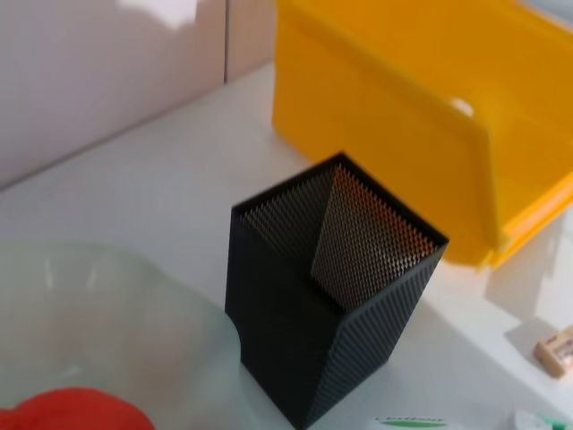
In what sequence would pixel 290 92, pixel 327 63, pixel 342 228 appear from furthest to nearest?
1. pixel 290 92
2. pixel 327 63
3. pixel 342 228

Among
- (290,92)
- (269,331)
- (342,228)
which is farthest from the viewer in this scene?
(290,92)

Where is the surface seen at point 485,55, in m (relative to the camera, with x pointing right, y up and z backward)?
(0.151, 0.119, -0.406)

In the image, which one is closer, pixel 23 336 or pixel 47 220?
pixel 23 336

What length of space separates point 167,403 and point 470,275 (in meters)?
0.218

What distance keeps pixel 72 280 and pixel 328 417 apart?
0.155 meters

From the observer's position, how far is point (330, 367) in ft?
0.807

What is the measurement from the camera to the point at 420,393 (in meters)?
0.313

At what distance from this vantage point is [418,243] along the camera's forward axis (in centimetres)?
26.0

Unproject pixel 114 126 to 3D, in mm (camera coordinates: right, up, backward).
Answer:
(-130, 71, -427)

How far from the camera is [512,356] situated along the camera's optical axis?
335mm

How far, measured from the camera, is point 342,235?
304 mm

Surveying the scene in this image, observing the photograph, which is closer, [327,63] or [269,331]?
[269,331]

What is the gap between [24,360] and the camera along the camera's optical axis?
294 millimetres

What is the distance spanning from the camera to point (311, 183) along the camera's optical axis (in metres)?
0.275

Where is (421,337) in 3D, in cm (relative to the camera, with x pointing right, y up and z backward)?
(8.7, -7.4, -33.9)

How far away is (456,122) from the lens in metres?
0.297

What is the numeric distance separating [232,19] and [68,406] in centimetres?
33.1

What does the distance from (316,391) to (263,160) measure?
0.723 feet

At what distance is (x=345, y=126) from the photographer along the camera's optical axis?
1.231 feet

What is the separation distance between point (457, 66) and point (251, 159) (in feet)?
0.575

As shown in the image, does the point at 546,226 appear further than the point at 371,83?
Yes

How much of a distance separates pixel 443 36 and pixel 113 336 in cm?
32.3
